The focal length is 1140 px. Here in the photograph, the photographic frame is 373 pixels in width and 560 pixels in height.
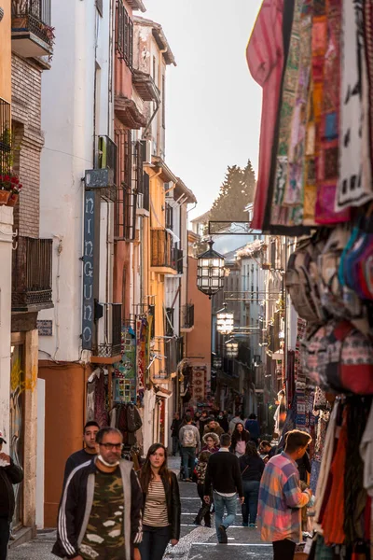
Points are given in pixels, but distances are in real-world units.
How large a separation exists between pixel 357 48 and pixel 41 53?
13424 millimetres

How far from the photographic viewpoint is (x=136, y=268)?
33.8 m

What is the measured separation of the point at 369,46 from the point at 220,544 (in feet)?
35.4

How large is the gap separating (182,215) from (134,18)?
17637 millimetres

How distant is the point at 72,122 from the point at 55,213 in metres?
1.77

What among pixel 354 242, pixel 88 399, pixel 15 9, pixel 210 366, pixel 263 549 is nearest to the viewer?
pixel 354 242

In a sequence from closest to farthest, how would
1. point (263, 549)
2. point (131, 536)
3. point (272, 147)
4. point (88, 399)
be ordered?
point (272, 147), point (131, 536), point (263, 549), point (88, 399)

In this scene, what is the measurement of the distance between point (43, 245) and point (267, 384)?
44.2 metres

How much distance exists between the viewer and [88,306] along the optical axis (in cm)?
2203

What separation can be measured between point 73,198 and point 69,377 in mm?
3443

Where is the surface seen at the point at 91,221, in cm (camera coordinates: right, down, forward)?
(-180, -111, 2164)

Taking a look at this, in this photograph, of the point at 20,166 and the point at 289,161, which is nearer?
the point at 289,161

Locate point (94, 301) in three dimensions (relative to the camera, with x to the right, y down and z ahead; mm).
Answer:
(-1804, 430, 22344)

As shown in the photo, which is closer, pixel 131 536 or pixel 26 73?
pixel 131 536

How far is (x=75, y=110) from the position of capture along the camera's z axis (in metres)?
21.9

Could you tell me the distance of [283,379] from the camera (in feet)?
128

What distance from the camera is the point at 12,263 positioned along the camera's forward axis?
16984mm

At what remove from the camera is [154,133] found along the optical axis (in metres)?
43.0

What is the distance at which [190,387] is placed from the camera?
58.5 metres

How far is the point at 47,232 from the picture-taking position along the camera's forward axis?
2198 cm

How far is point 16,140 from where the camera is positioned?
1808cm

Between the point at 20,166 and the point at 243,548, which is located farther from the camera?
the point at 20,166

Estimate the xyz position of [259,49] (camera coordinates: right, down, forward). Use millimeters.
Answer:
(375, -1181, 5820)
